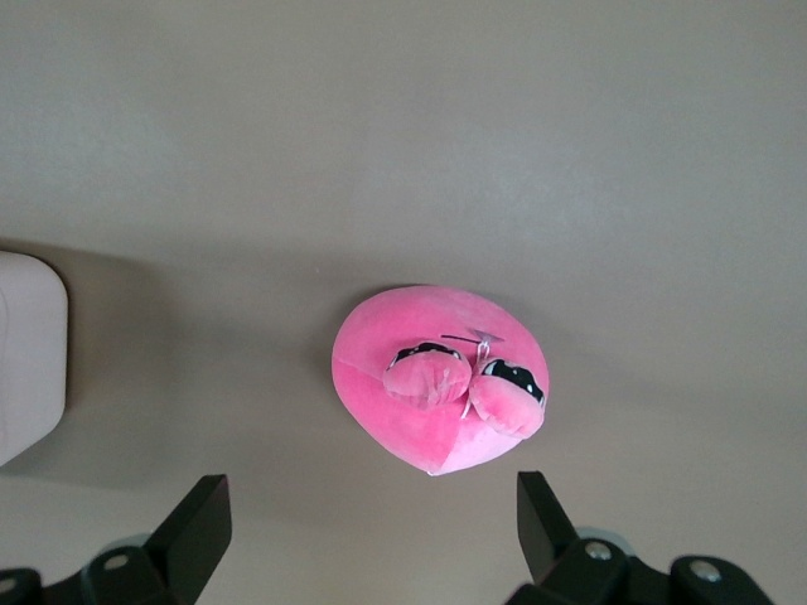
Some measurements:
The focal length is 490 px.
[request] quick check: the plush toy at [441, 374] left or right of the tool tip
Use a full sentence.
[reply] The plush toy at [441, 374] lies to the gripper's right.
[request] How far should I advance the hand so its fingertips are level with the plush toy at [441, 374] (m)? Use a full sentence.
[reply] Measured along the approach axis, the fingertips are short of the plush toy at [441, 374] by 0.137 meters.
